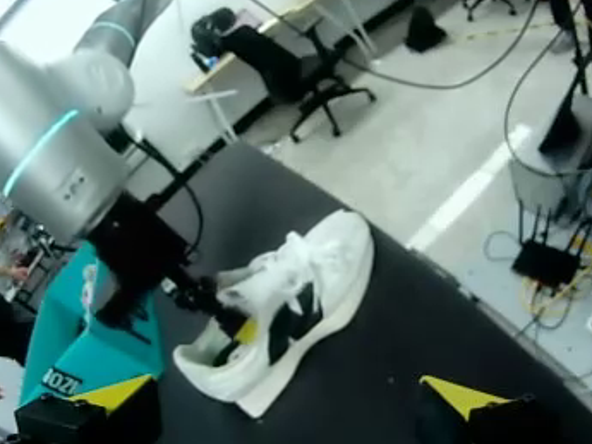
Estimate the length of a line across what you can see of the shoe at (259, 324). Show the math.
Physical span ≈ 27.6 cm
Endpoints: (199, 389), (361, 218)
Apparent span = √((361 − 199)² + (389 − 218)²) = 236 px
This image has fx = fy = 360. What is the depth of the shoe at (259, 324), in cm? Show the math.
Depth = focal length × physical span / apparent span = 360 × 27.6 / 236 = 42.1 cm
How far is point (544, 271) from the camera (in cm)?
87.1
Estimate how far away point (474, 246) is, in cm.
122.0
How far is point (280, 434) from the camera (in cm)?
37.3
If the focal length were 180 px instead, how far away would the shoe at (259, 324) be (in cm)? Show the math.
Depth = focal length × physical span / apparent span = 180 × 27.6 / 236 = 21.1 cm
